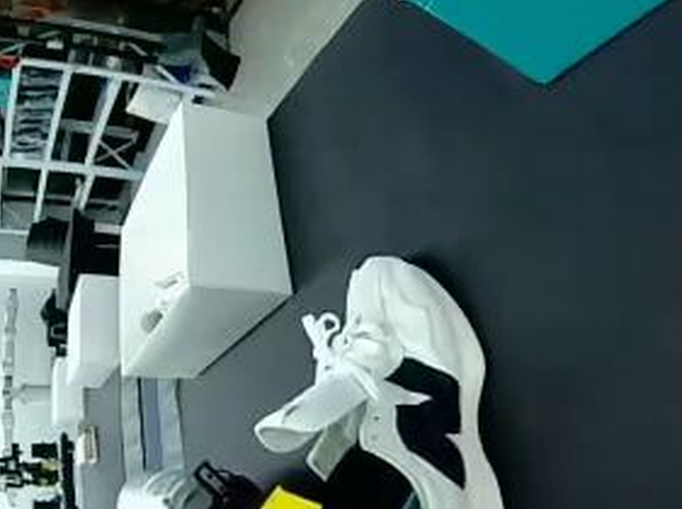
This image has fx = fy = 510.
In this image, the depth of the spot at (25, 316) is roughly 415.7 centimeters.
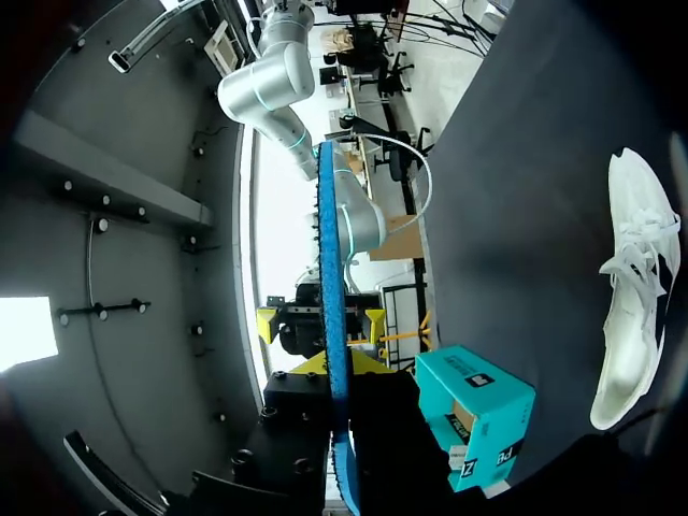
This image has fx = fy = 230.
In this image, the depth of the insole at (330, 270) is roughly 7.0 centimeters.
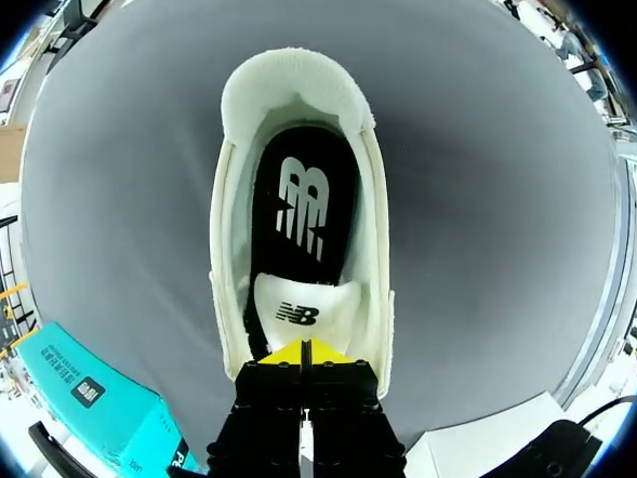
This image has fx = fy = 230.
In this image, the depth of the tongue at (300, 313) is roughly 10.2 centimeters.
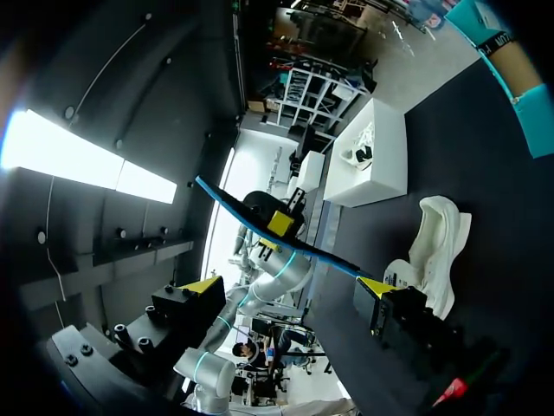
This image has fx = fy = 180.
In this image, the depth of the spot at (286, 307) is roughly 204.5 centimeters.
